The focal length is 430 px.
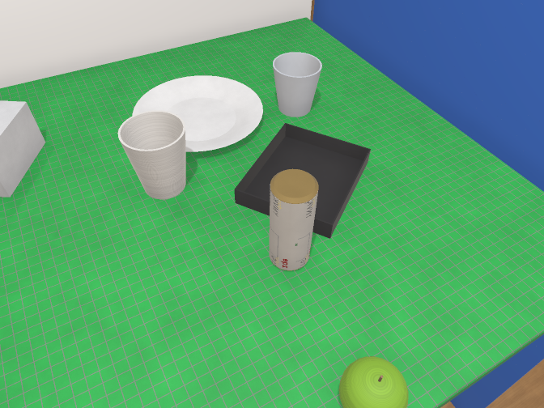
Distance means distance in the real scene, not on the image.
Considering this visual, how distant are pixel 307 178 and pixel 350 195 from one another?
17.2 centimetres

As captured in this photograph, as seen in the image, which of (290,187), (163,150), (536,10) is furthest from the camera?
(536,10)

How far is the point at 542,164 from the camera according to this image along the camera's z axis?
67.1cm

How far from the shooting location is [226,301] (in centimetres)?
51.4

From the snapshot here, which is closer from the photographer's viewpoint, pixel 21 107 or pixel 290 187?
pixel 290 187

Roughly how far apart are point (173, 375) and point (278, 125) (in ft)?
1.485

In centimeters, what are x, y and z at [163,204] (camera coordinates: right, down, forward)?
(-15.8, 0.0, 61.9)

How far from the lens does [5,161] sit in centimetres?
60.8

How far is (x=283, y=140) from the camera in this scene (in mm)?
717

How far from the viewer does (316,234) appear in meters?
0.586

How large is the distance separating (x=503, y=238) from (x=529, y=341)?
0.151m

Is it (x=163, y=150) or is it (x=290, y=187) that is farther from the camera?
(x=163, y=150)

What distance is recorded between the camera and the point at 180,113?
2.498 feet

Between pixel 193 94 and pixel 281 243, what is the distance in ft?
1.374

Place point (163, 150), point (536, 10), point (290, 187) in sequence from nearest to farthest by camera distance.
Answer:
point (290, 187) → point (163, 150) → point (536, 10)

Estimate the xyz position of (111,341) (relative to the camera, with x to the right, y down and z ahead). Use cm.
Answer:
(-17.9, 15.3, 47.8)

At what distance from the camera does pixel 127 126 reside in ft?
1.917

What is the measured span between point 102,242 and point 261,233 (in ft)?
0.698

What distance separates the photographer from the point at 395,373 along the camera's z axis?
40.2 centimetres

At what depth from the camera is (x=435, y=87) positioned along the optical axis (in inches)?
31.82

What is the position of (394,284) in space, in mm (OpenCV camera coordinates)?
(154, 101, 533)

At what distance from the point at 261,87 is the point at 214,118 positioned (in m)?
0.136
